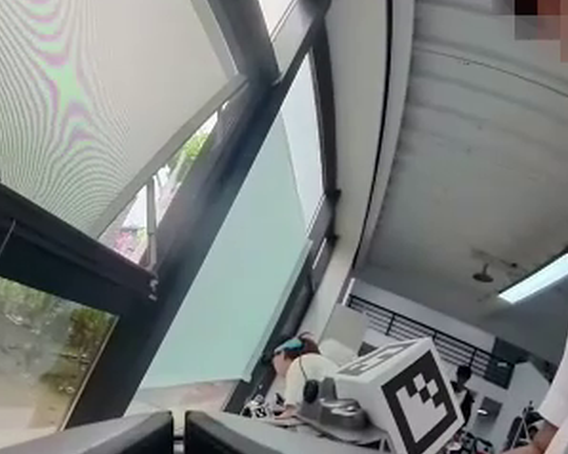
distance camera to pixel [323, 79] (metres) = 1.727
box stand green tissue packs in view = No.
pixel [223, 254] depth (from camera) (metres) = 1.202
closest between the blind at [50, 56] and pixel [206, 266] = blind at [50, 56]
